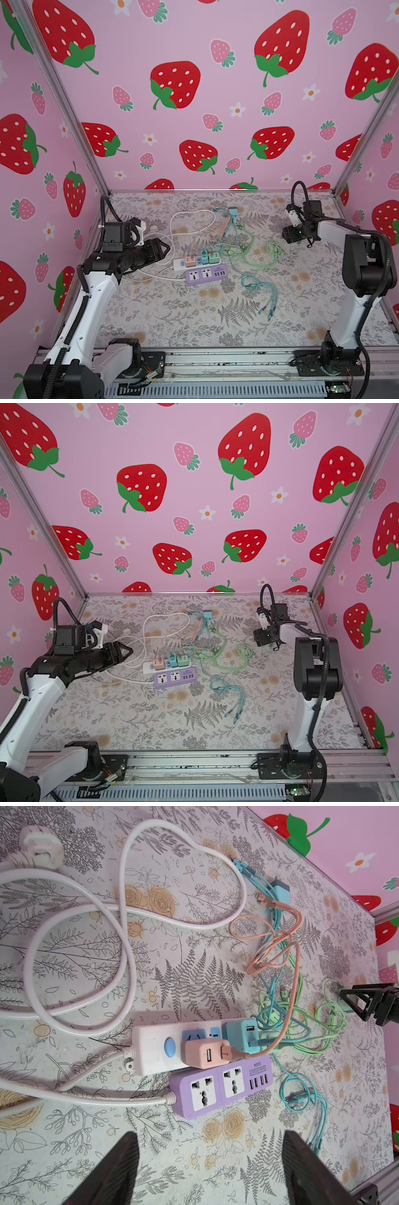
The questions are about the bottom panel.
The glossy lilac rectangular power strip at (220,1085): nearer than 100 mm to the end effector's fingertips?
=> nope
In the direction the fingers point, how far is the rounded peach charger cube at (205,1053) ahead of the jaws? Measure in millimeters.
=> 131 mm
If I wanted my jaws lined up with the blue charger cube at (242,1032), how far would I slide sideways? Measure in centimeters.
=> 3.9 cm to the right
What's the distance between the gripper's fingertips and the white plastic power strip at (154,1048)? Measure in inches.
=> 6.6 in
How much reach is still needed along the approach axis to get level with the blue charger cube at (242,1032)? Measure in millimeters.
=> 168 mm
